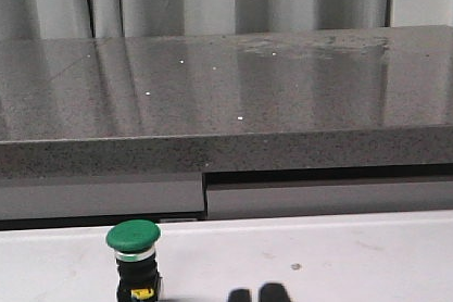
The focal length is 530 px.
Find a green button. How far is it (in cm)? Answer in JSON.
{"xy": [130, 236], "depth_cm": 38.3}
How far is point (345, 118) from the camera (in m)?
0.543
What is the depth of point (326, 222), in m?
0.548
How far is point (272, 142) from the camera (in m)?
0.516
